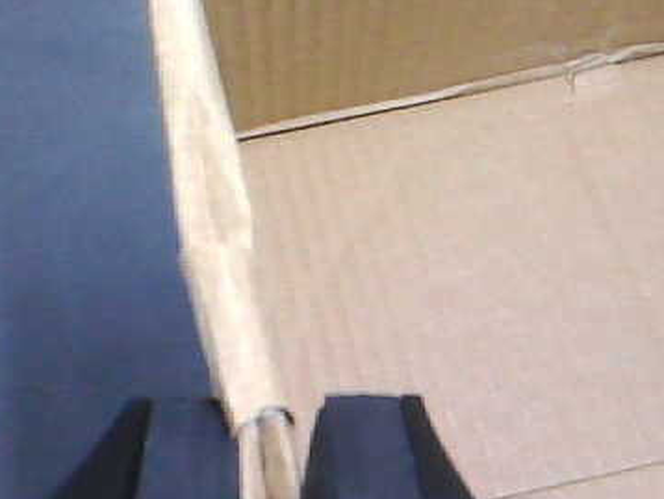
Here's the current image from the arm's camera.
Along the viewing direction, how far away is the spot at (166, 481) (mm)? Answer in JSON.

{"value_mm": 95}

Which object, the spot at (106, 364) or the brown carton at (559, 253), has more distance to the camera? Answer in JSON.

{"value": "spot at (106, 364)"}

If you measured straight from the brown carton at (559, 253) to the spot at (399, 431) with a ruler, what would you get (mm)? Answer in JSON.

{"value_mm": 240}

Estimate, in the real 3D scene, the distance from the spot at (575, 327) to the spot at (106, 364). (in mm) Answer in JSON.

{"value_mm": 240}

Roughly how far is the spot at (166, 481) from the spot at (121, 440) in the actual scene (mm)? Answer in JSON.

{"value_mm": 10}

distance the spot at (440, 75) and the spot at (203, 114)
(in mm) Answer in JSON.

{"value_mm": 241}

What's the distance to the spot at (575, 327) from the camera position (mm)? Answer in JSON.

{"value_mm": 319}

